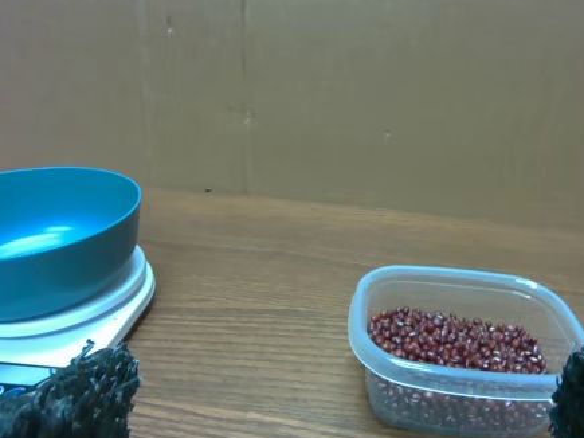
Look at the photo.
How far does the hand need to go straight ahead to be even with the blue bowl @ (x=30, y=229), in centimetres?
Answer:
About 28.1 centimetres.
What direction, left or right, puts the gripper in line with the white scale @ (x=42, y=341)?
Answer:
Left.
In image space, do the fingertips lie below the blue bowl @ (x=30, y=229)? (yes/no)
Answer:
Yes.
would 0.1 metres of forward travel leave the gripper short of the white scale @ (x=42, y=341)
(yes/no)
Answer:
Yes.
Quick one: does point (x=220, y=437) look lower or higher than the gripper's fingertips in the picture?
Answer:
Lower.
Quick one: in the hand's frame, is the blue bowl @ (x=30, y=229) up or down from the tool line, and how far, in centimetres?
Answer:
10.7 centimetres down.
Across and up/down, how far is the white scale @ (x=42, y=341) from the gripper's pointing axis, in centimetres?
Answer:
22.5 centimetres left and 14.4 centimetres down.
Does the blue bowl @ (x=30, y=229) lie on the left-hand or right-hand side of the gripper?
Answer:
Left.
